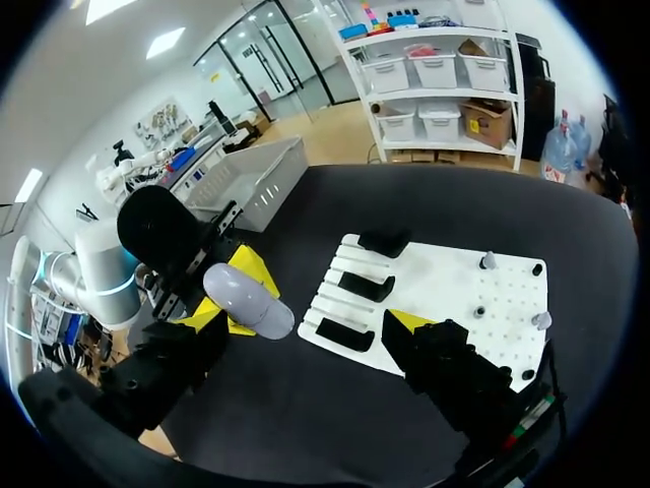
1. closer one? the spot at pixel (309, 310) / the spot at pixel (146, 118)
spot at pixel (309, 310)
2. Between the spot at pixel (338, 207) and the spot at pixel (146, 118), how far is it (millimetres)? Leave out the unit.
4237
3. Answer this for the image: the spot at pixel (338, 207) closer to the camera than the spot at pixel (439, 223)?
no
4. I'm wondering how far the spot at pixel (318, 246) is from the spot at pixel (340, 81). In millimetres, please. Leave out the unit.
3495
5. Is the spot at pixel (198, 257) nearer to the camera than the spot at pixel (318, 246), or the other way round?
spot at pixel (198, 257)
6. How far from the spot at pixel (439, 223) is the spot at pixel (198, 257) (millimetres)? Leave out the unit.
293
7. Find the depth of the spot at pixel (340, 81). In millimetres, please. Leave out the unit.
2752
